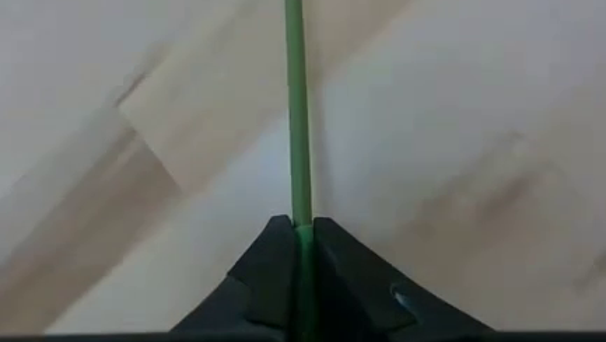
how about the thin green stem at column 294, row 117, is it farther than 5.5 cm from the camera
Yep
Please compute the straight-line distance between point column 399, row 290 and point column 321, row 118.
The distance is about 7 cm.
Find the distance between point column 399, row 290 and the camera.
It's about 7 cm away.
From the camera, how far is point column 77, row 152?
It's about 14 cm away.
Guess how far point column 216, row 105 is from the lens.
13 cm from the camera.
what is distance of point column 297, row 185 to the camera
About 13 cm from the camera.
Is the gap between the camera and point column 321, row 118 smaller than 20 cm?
Yep
